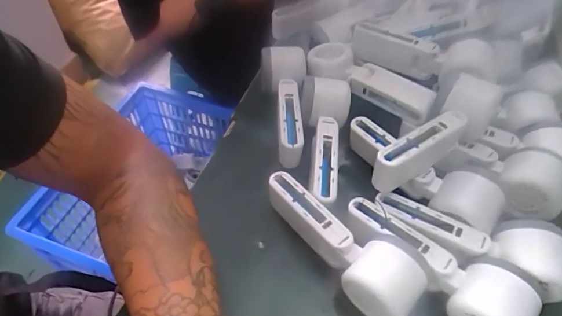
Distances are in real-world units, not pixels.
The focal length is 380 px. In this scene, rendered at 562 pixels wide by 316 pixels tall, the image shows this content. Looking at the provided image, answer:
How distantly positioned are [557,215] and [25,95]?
0.455 metres

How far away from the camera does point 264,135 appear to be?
460 mm

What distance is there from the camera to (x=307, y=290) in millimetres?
340

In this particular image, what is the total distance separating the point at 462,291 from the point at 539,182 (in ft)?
0.440

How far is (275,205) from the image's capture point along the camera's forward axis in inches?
14.90

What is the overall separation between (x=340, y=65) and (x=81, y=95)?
26.7cm

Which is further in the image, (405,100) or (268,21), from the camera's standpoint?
(268,21)

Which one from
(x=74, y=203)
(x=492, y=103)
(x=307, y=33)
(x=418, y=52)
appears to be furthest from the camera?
(x=74, y=203)

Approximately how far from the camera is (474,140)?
378 millimetres

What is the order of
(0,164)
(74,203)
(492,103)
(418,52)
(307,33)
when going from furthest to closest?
(74,203)
(307,33)
(418,52)
(492,103)
(0,164)

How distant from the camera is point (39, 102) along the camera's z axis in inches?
10.97

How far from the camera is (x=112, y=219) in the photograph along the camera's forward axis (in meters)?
0.307

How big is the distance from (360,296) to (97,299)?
1.180 feet

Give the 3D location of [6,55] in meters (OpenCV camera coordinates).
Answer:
(-0.190, -0.071, 0.264)

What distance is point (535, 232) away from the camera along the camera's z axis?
0.320 m

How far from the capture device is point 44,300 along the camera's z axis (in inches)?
18.14

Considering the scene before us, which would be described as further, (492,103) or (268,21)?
(268,21)

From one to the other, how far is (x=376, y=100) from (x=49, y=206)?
0.679 metres

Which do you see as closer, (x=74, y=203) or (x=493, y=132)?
(x=493, y=132)

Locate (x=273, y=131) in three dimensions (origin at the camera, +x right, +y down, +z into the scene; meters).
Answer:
(-0.009, -0.031, 0.450)

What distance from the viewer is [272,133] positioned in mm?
453

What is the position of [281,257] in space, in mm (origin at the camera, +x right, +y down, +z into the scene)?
(1, 95, 362)
